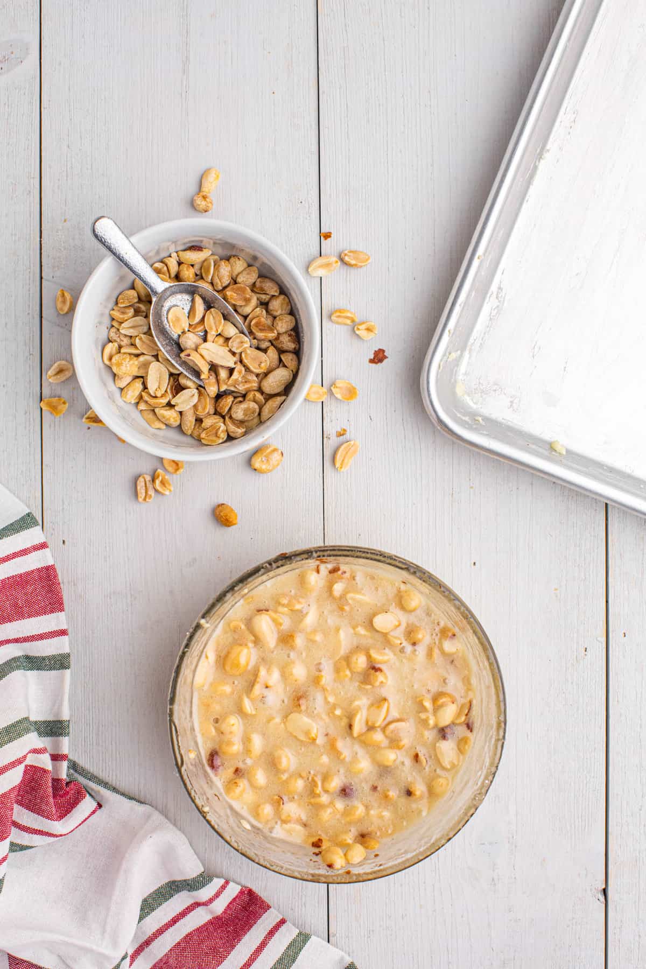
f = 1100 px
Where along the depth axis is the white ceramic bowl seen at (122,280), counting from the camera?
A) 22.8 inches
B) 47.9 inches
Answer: A
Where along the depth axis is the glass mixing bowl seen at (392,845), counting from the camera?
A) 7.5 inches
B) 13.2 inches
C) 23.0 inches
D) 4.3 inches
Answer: C
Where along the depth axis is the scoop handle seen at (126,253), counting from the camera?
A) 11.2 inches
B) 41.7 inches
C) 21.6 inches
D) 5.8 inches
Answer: C
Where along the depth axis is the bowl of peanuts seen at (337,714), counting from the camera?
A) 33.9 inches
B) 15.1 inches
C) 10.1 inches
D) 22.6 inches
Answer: D
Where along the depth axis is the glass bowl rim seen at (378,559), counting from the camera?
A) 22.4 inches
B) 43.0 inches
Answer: A
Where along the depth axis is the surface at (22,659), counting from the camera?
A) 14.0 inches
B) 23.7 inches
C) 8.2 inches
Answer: B
